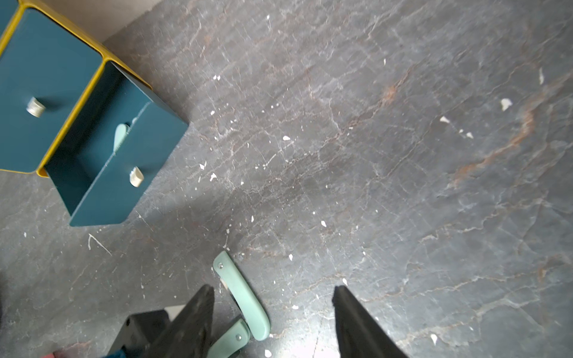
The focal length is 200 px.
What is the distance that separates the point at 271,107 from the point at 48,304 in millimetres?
487

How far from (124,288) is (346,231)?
323 mm

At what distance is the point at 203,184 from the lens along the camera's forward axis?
0.28m

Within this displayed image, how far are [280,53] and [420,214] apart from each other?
0.808ft

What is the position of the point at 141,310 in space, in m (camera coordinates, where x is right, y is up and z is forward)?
(-0.185, -0.169, 0.278)

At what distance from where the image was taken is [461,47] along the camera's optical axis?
20.4 centimetres

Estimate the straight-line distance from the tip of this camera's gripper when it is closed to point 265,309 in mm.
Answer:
153

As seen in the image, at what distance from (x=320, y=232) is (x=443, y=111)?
0.17 meters

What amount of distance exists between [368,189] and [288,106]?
134mm

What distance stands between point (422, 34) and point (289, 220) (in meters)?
0.24

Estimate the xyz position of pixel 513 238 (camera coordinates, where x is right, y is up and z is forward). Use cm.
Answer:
(19.9, -4.6, 16.8)

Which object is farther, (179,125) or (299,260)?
(179,125)

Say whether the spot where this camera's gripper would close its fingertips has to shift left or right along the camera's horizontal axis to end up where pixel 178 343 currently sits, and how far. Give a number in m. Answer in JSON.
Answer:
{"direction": "left", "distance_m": 0.033}

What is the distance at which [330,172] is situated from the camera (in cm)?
22.5

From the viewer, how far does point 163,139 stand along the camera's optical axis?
283mm

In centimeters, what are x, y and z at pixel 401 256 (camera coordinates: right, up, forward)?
(12.0, -6.8, 19.1)

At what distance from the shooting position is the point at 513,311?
16.1cm

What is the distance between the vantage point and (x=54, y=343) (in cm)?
32.4

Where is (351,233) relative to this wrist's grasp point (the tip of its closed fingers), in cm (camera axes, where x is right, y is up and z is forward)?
(7.8, -0.1, 11.3)

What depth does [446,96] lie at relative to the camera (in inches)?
7.91

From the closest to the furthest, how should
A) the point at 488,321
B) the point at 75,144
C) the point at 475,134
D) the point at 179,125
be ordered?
the point at 488,321 → the point at 475,134 → the point at 179,125 → the point at 75,144

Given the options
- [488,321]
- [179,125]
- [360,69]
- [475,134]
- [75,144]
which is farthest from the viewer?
[75,144]

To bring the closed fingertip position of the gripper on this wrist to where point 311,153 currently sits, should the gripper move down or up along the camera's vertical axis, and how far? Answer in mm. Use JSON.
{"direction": "up", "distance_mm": 80}

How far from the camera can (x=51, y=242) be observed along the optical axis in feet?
1.21

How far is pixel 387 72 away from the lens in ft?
0.73
